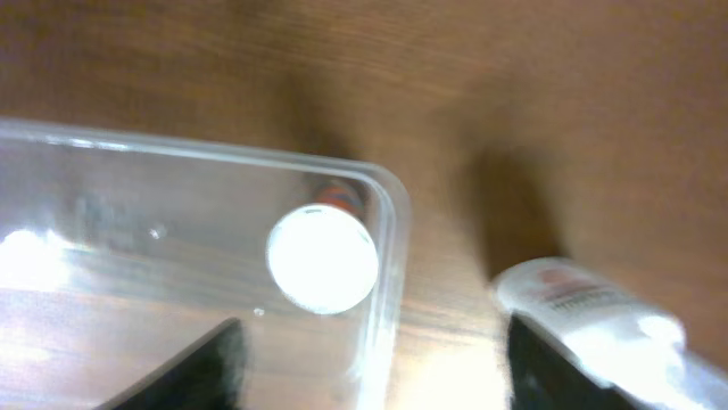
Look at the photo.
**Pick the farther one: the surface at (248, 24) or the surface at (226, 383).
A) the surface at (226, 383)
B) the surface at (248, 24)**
B

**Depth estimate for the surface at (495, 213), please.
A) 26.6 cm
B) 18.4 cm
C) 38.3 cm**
A

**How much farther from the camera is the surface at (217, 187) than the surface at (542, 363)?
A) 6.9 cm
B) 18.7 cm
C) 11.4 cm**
B

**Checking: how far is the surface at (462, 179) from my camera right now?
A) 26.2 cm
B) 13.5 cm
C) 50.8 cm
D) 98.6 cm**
A

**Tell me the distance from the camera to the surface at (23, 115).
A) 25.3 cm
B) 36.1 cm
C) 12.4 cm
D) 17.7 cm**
A

